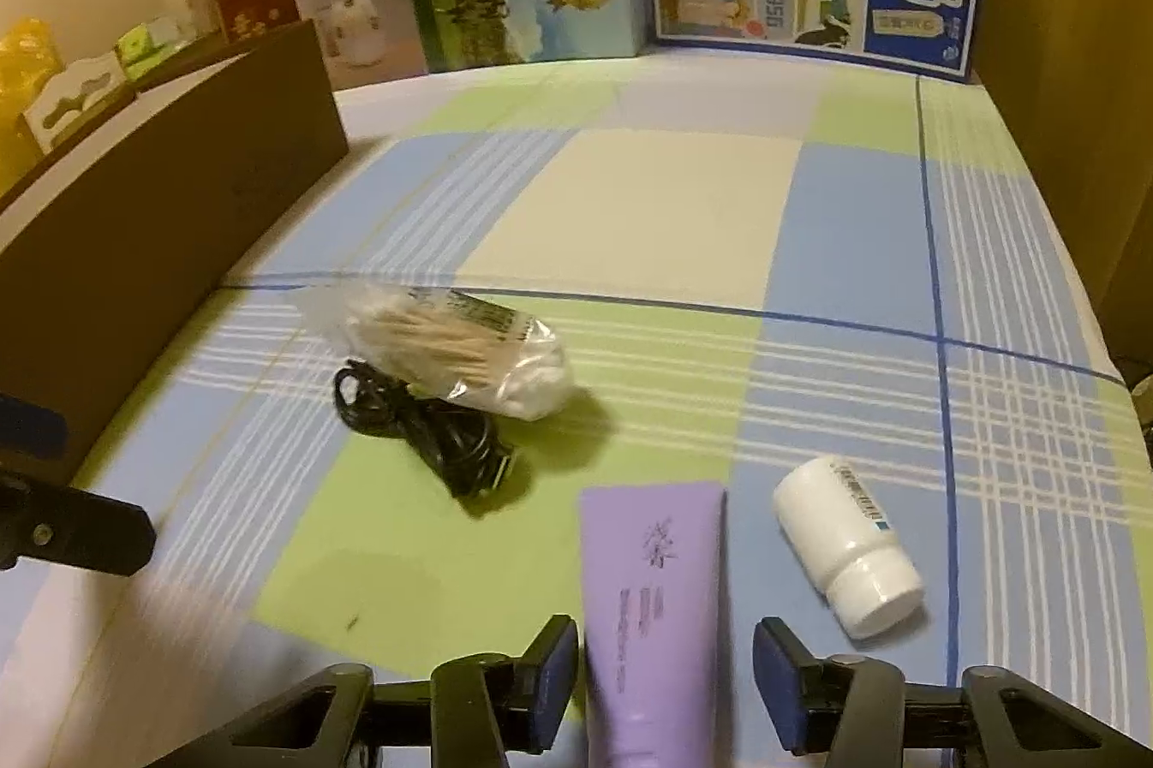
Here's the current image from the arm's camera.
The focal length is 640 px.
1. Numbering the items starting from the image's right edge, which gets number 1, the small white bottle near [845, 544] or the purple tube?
the small white bottle
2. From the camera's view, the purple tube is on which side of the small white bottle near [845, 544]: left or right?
left
